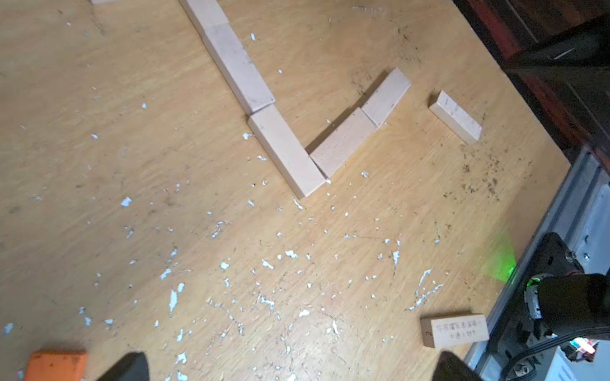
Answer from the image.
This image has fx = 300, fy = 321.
The spot at (x=323, y=131) is further than the spot at (x=187, y=198) by how much?
a. 2 centimeters
b. 8 centimeters
c. 1 centimeter
d. 4 centimeters
Answer: b
Tell me how far into the scene the spot at (x=115, y=95) sits, measured from the camera.
a. 16 centimeters
b. 25 centimeters
Answer: b
Work out how far the spot at (x=555, y=256) is from the camera's viewpoint.
a. 22 centimeters
b. 42 centimeters
c. 79 centimeters
d. 12 centimeters
Answer: b
Please report the distance between the lens and the spot at (x=469, y=175).
a. 42 centimeters
b. 29 centimeters
Answer: a
From where this photo was taken, how far away is the spot at (x=126, y=148)?
a. 24 centimeters
b. 68 centimeters
c. 41 centimeters
d. 15 centimeters
Answer: a
From the camera, how far is the spot at (x=147, y=2)?
a. 17 centimeters
b. 29 centimeters
c. 49 centimeters
d. 10 centimeters
Answer: b
